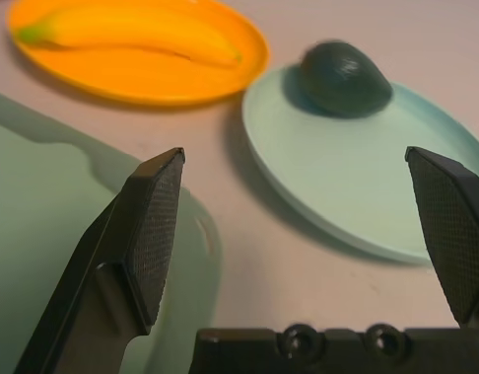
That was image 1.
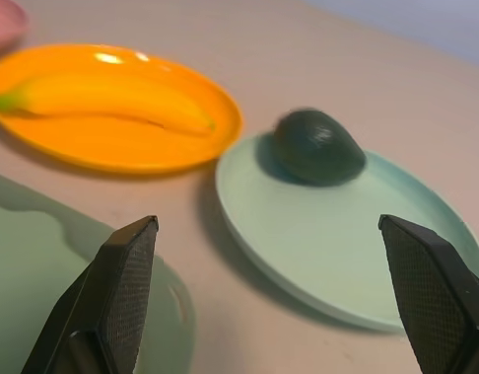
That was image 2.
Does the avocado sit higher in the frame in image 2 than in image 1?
No.
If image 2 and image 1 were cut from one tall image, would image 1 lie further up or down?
Down.
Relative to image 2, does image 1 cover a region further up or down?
Down.
